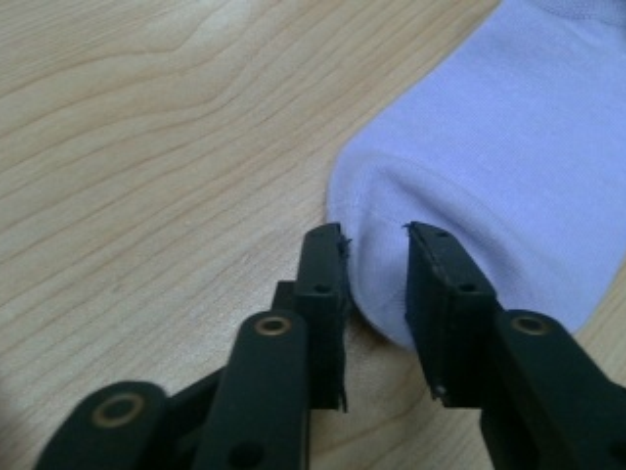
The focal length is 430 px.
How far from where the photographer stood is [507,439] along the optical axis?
0.065 metres

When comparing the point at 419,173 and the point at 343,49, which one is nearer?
the point at 419,173

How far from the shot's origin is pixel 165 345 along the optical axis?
10.4 cm

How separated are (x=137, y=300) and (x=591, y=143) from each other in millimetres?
145

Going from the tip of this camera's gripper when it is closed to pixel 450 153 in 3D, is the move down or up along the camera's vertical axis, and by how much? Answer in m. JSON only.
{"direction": "up", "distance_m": 0.027}

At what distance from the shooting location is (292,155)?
5.03 inches

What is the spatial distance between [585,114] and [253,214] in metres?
0.116

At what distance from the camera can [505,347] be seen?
0.063 m

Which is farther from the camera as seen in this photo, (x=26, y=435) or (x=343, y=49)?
(x=343, y=49)

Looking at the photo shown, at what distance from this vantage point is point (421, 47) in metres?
0.149

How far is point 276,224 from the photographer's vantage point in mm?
119

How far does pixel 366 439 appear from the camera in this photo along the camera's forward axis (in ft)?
0.324

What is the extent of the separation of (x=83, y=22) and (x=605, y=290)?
182 mm

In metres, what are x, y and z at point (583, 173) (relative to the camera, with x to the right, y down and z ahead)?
(0.086, -0.019, 0.130)

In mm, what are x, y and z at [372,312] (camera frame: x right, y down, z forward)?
(13, 17, 92)

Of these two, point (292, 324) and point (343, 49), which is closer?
point (292, 324)

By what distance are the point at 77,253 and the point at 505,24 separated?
0.155 metres

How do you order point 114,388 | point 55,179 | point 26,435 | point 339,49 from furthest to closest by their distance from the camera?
point 339,49 → point 55,179 → point 26,435 → point 114,388

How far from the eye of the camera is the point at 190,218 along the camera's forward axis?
0.118 metres

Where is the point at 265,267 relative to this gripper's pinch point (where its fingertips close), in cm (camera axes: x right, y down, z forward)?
(-2.7, 0.7, 0.2)

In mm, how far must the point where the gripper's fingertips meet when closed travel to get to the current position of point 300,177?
30

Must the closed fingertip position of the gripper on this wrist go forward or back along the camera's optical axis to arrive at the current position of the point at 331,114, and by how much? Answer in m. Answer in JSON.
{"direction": "forward", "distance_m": 0.024}

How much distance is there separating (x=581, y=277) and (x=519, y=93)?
0.215 ft

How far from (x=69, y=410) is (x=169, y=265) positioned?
0.039m

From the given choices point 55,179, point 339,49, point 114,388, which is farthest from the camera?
point 339,49

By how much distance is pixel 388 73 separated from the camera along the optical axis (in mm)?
143

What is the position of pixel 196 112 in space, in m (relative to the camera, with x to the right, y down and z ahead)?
(-0.036, -0.037, 0.132)
